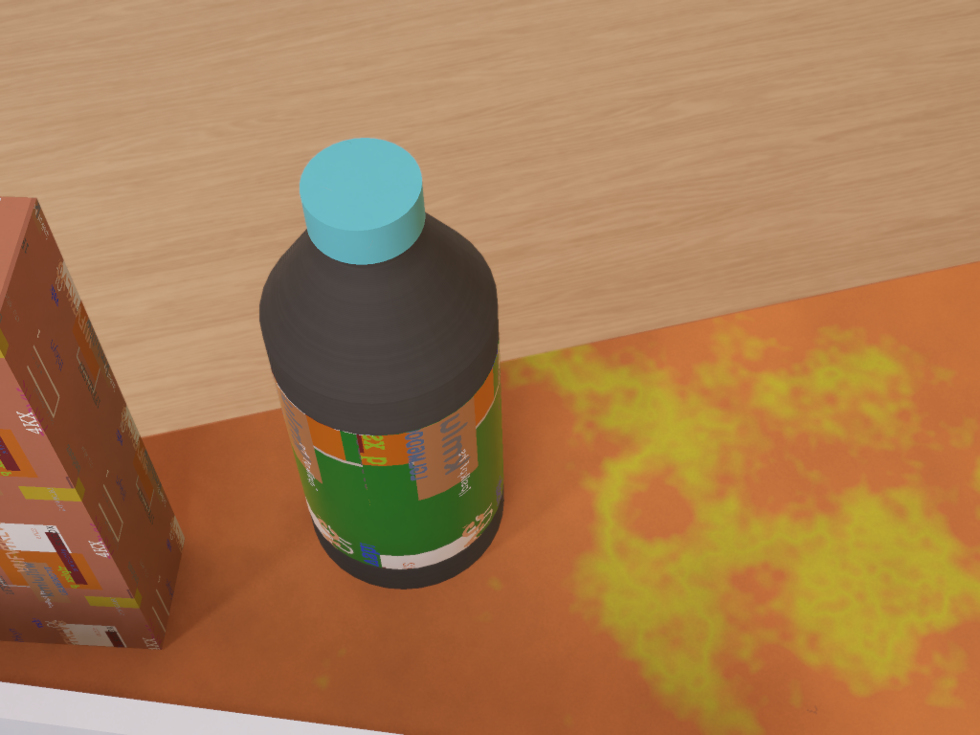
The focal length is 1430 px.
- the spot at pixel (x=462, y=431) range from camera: 39.8 cm
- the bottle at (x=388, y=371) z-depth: 36.7 cm
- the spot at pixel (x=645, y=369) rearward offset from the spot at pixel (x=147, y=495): 7.9 cm
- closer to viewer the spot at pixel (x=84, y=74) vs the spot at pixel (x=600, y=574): the spot at pixel (x=600, y=574)
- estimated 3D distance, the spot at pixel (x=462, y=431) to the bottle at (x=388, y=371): 4.0 cm
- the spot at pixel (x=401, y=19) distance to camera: 153.3 cm
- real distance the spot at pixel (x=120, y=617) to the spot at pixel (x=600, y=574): 15.2 cm
